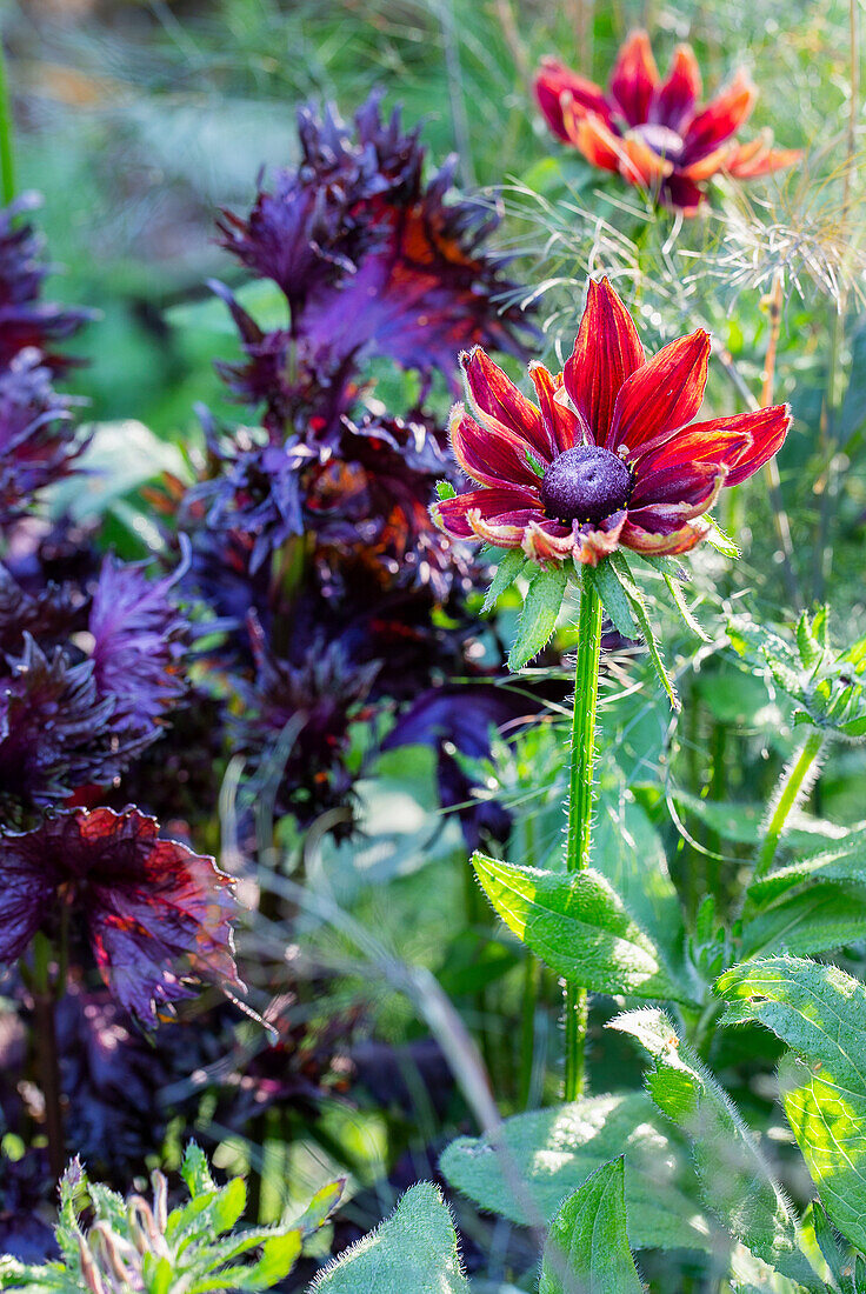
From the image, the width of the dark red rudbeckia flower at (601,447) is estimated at eight centimetres.
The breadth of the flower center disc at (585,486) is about two centimetres.
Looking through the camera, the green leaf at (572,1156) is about thirty-six centimetres away.
